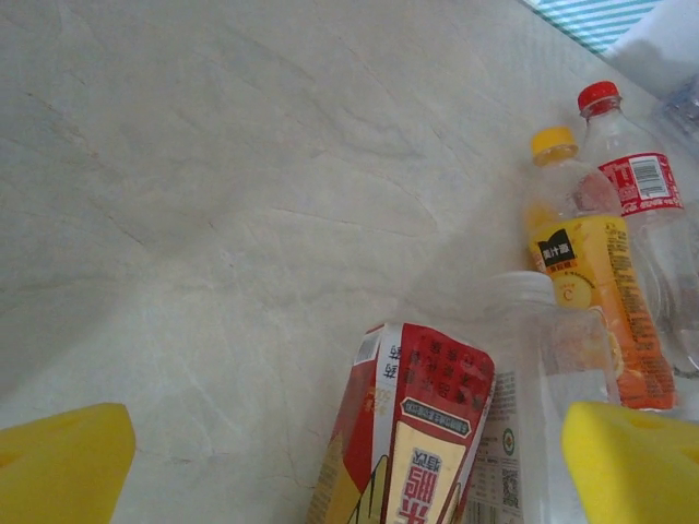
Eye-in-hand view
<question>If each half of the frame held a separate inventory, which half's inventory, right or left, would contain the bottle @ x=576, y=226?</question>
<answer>right</answer>
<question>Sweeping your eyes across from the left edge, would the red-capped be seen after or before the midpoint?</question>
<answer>after</answer>
